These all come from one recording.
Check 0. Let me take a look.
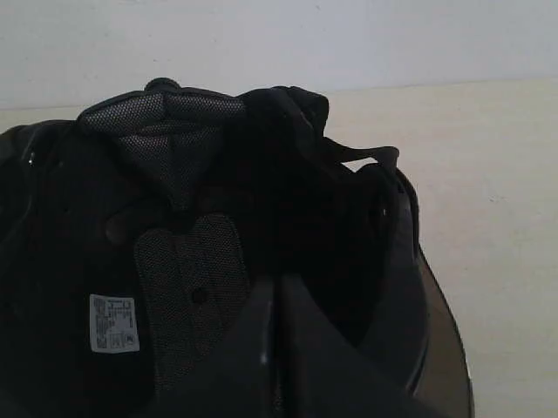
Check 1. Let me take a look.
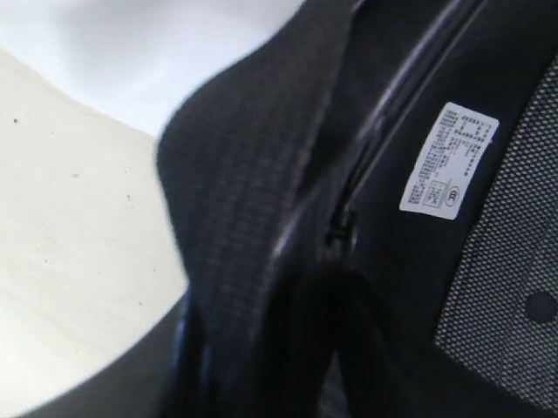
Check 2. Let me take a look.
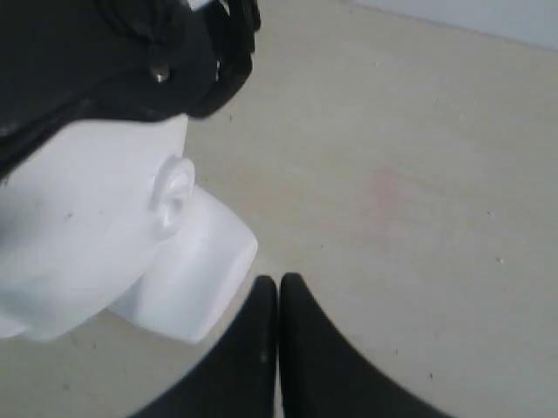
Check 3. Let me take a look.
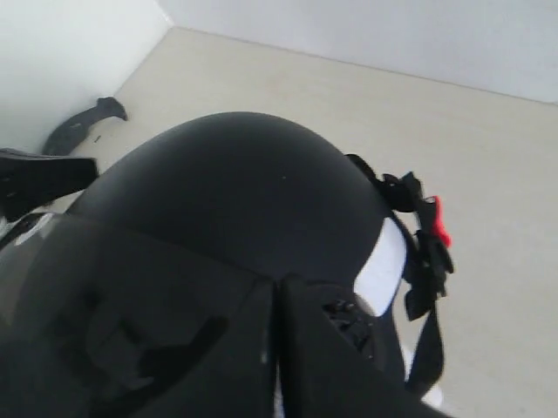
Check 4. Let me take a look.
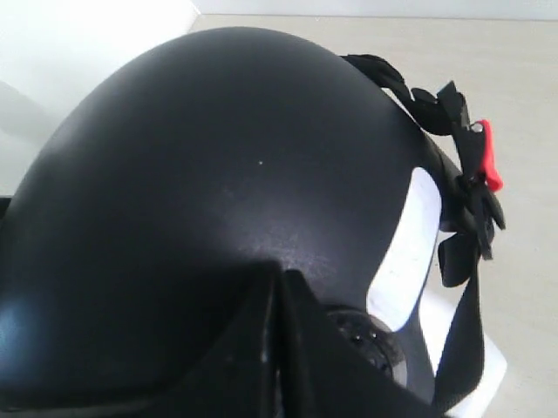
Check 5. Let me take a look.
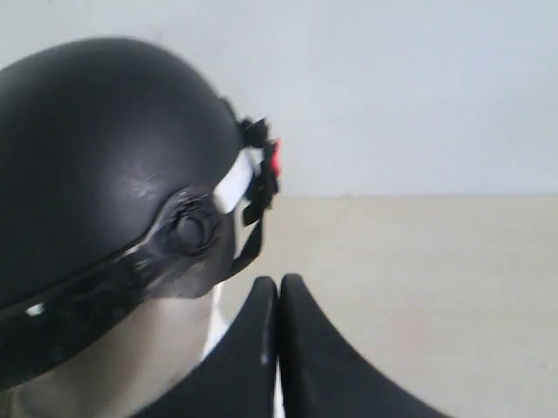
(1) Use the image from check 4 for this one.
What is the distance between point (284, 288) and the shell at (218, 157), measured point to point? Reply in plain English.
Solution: About 0.041 meters apart.
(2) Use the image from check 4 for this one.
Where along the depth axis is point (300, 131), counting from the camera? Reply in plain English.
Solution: I'd say 0.128 meters.
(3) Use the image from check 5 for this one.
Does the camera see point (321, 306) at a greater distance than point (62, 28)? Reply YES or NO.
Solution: NO
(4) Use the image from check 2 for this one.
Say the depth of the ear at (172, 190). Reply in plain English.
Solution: I'd say 0.239 meters.
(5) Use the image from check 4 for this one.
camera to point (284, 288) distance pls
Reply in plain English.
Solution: 0.105 meters, roughly.
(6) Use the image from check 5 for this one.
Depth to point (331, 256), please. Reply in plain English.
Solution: Roughly 0.658 meters from the viewpoint.
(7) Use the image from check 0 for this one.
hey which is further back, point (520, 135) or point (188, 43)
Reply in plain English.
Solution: I think point (188, 43).
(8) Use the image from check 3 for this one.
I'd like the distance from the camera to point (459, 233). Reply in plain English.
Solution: Maybe 0.514 meters.
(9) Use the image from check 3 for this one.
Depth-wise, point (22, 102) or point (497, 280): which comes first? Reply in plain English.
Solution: Point (497, 280) is closer to the camera.
